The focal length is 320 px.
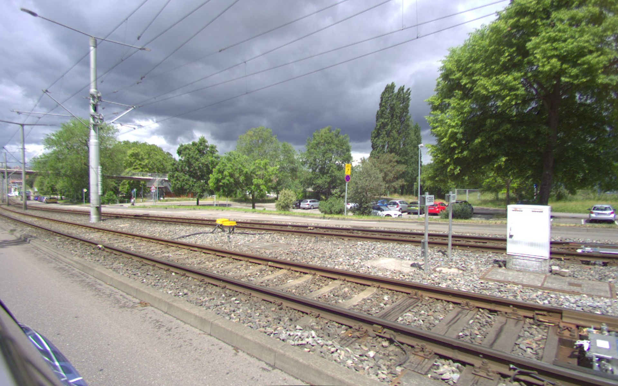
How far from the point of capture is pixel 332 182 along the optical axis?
169ft

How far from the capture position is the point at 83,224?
1815 centimetres

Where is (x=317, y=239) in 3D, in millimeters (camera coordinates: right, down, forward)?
(380, 1332, 9240)

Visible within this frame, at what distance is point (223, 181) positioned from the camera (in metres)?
37.7

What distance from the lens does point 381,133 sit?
195 ft

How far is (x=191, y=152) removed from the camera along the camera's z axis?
178 feet

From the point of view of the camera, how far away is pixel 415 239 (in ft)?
32.5

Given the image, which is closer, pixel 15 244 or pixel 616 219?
pixel 15 244

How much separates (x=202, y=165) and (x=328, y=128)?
22.6m

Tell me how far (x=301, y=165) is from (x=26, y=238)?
154ft

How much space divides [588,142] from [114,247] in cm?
1794

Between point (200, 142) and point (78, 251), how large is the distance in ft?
165

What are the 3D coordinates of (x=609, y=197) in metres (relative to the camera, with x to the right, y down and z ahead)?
(35.37, 0.68, 37.18)

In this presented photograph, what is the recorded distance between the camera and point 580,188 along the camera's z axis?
1838 centimetres

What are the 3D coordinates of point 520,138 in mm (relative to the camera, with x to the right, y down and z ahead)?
(9762, -2337, 14471)

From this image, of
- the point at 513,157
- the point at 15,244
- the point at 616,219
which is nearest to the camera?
the point at 15,244

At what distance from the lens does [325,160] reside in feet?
168

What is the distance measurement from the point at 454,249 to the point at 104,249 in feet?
30.9

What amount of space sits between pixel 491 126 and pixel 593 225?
20.3 metres

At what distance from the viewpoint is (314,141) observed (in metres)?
55.2

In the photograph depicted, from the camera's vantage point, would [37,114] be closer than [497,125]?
No

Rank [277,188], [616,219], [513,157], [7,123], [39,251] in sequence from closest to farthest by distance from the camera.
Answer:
1. [39,251]
2. [513,157]
3. [616,219]
4. [7,123]
5. [277,188]

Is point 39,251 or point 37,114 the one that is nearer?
point 39,251
